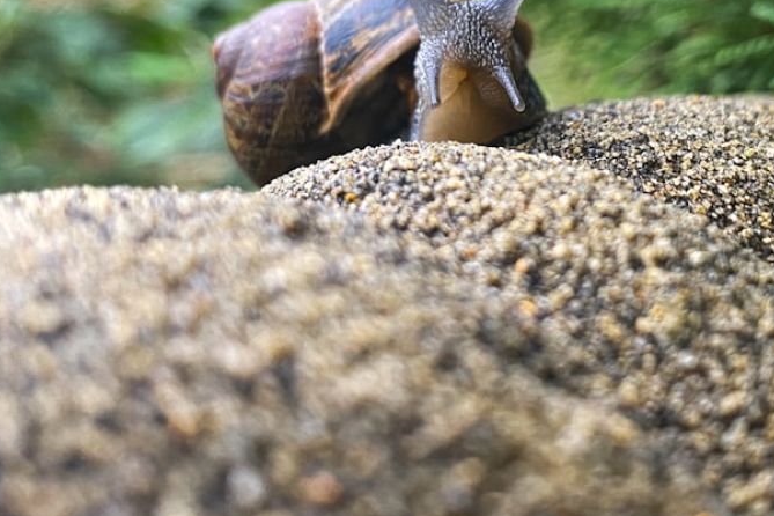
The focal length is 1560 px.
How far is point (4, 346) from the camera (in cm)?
9.5
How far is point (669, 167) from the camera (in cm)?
12.4
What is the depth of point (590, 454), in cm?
9.6
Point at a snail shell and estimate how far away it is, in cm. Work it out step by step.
Position in the image: (329, 73)
Edge pixels: (220, 107), (520, 17)
Span in the image = √((520 - 220)² + (107 - 17)²) = 313 px
Real span ≈ 3.0 cm
Depth = focal length × real span / span in the image = 1560 × 3.0 / 313 = 15.0 cm
